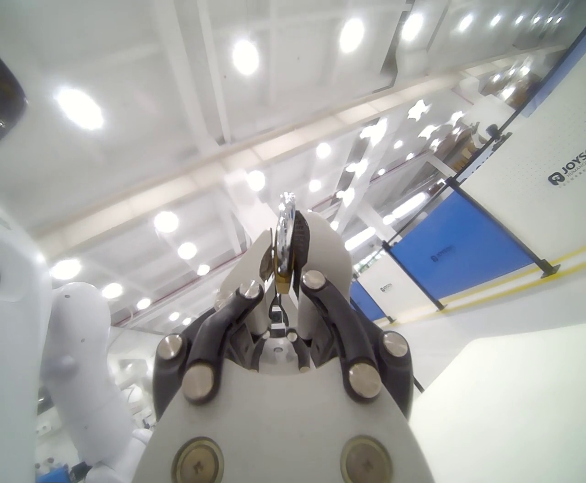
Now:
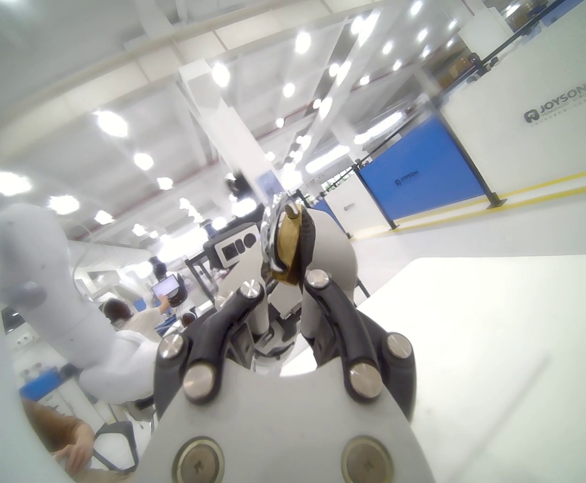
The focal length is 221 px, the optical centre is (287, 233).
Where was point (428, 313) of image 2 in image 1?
[497, 409]
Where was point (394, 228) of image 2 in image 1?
[442, 308]
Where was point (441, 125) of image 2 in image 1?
[465, 199]
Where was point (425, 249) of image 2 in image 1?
[484, 332]
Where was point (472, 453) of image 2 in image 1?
out of view
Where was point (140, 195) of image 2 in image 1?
[180, 282]
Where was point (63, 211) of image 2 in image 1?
[110, 295]
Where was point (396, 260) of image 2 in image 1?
[452, 349]
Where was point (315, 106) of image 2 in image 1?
[339, 196]
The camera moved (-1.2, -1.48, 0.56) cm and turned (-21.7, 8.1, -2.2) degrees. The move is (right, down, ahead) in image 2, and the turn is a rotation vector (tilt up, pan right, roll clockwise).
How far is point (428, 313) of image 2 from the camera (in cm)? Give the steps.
In image 1: (497, 409)
Lens distortion: too large to triangulate
Depth by eye ≈ 45.5 cm
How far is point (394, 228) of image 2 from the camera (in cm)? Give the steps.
In image 1: (442, 308)
Lens distortion: too large to triangulate
Depth by eye ≈ 346.6 cm
